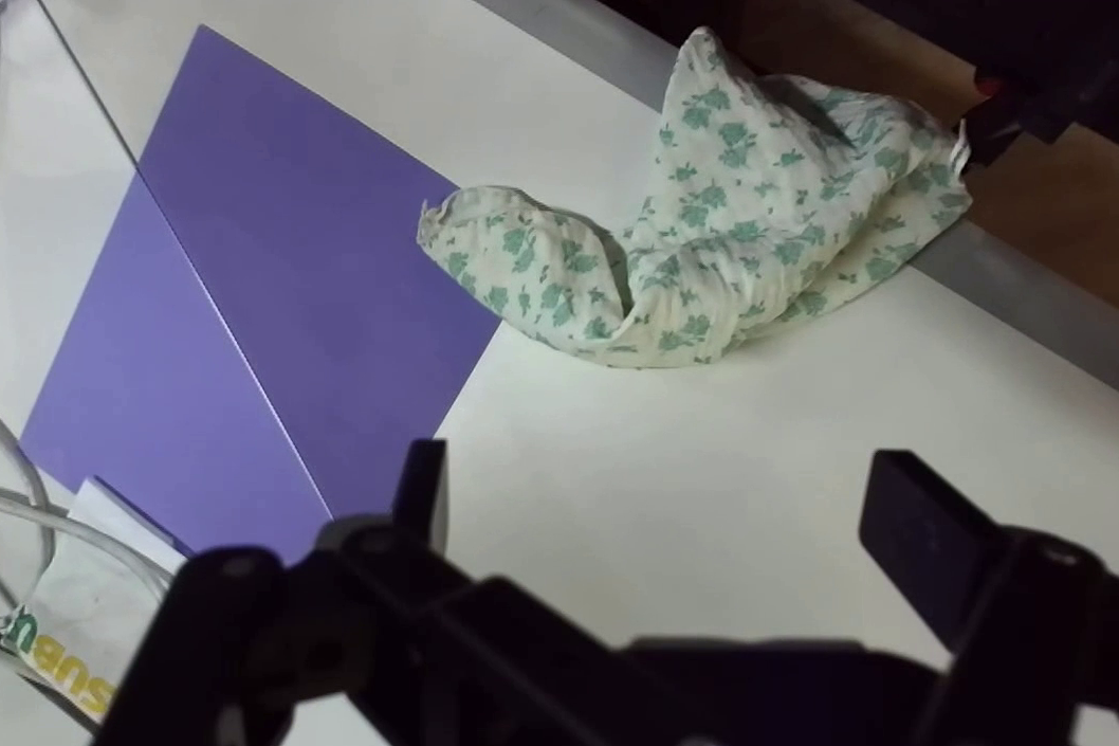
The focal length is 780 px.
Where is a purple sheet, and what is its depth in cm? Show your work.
Location: (278, 340)
Opposite edges: (170, 531), (370, 131)
Span in the image = √((370 - 170)² + (531 - 131)²) = 447 px
True span ≈ 30.2 cm
Depth = focal length × true span / span in the image = 780 × 30.2 / 447 = 52.7 cm
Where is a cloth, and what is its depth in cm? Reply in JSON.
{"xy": [804, 192], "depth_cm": 39.8}
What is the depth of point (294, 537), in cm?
51.4
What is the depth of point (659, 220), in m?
0.41
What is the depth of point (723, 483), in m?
0.45
